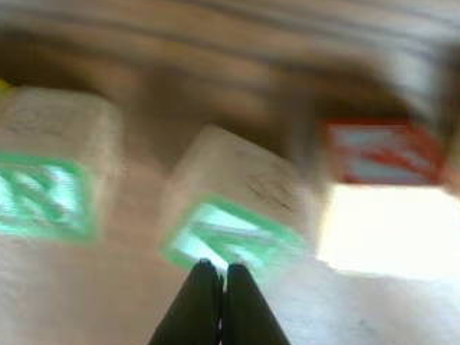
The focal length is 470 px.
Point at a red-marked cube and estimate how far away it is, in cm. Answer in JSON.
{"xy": [393, 233], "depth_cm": 12.4}
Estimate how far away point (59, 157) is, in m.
0.116
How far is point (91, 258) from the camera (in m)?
0.182
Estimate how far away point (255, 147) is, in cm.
14.5
